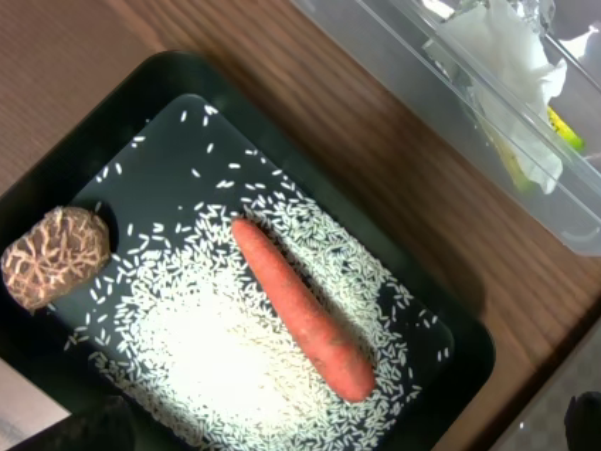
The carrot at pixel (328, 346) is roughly 23 mm across.
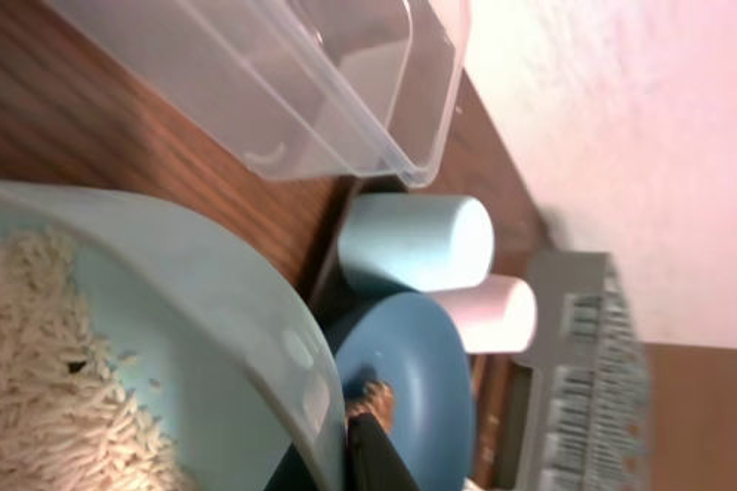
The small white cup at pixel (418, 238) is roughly 60 mm across.
